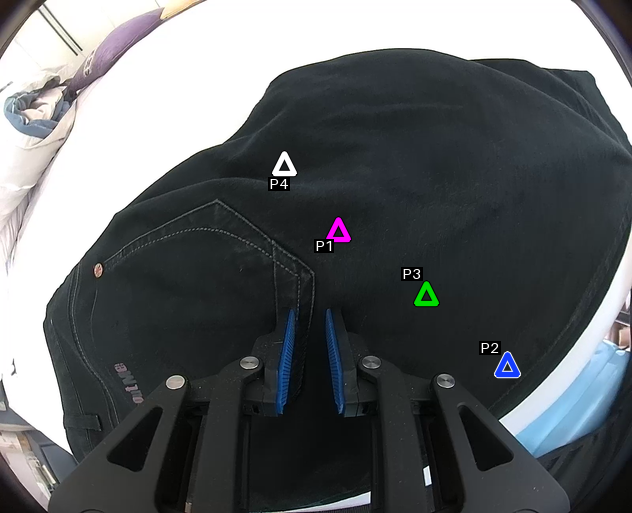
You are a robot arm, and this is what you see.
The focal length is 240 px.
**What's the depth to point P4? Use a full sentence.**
From the look of it, point P4 is 14.0 cm from the camera.

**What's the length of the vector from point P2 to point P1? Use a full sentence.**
From point P2 to point P1 it is 13.7 cm.

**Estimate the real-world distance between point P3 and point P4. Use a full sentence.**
In the real scene, point P3 and point P4 are separated by 10.9 cm, point to point.

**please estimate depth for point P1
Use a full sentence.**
Point P1 lies at roughly 12.6 cm from the camera.

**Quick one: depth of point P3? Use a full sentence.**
Seen from the camera, point P3 lies at a depth of 11.6 cm.

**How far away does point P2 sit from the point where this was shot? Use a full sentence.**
The z-distance from the camera to point P2 is 10.4 cm.

